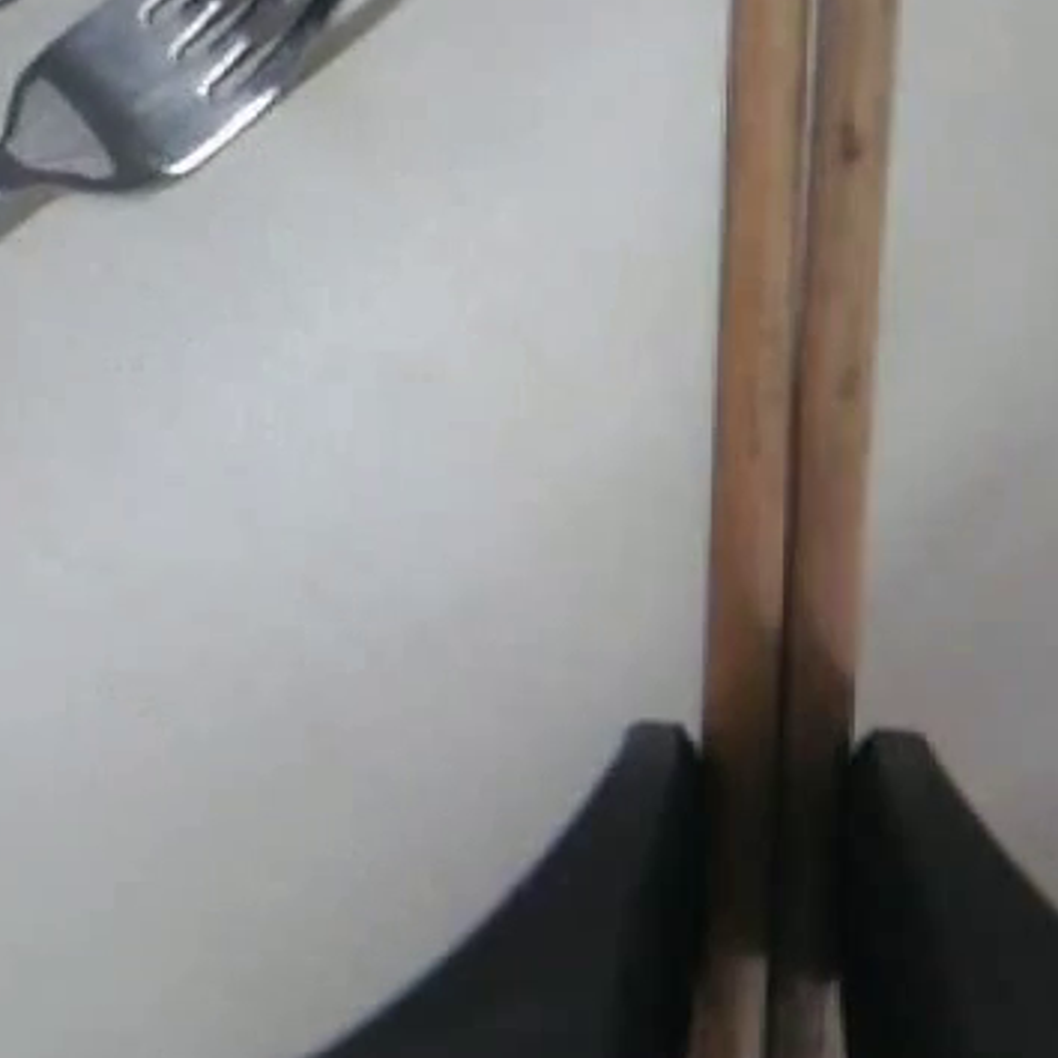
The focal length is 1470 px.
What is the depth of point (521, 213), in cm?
21.6
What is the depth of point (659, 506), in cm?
21.9
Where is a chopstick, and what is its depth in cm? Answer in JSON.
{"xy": [799, 303], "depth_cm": 11.3}
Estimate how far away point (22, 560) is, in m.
0.22
